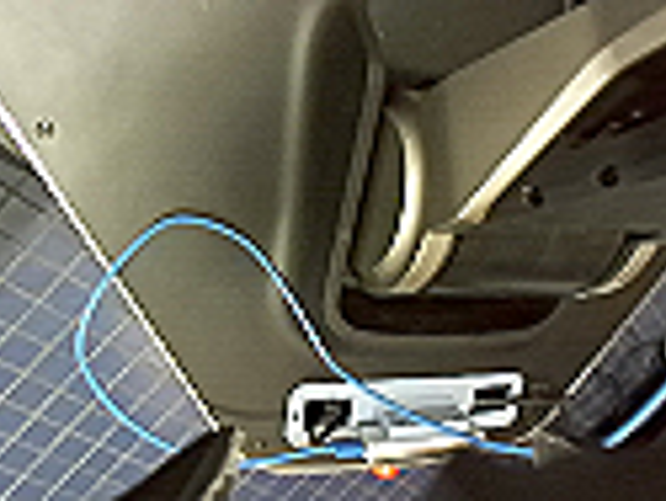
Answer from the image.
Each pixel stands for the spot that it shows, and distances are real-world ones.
(1) Compute the norm of the vector from the spot at pixel x=23, y=183 to the spot at pixel x=636, y=375. Use a full sentence.
Solution: The distance separating the spot at pixel x=23, y=183 and the spot at pixel x=636, y=375 is roughly 129.7 cm.
(2) please estimate depth for the spot at pixel x=2, y=311
Use a full sentence.
Solution: From the lens, the spot at pixel x=2, y=311 is about 59.2 cm away.
(3) Between the spot at pixel x=23, y=183 and the spot at pixel x=636, y=375, which is nearer the lens? Use a full sentence.
Solution: Comparing the spot at pixel x=636, y=375 and the spot at pixel x=23, y=183, the smaller distance from the camera belongs to the spot at pixel x=23, y=183.
(4) From this vantage point, how far off is the spot at pixel x=306, y=103? Use a full sentence.
Solution: In camera coordinates, the spot at pixel x=306, y=103 has a depth of 31.1 cm.
(5) Camera distance of the spot at pixel x=652, y=354? Use a full sentence.
Solution: From the lens, the spot at pixel x=652, y=354 is about 114.6 cm away.
(6) what's the real distance the spot at pixel x=652, y=354 to the spot at pixel x=23, y=221
Use a full sentence.
Solution: The 3D distance between the spot at pixel x=652, y=354 and the spot at pixel x=23, y=221 comes to 129.4 cm.
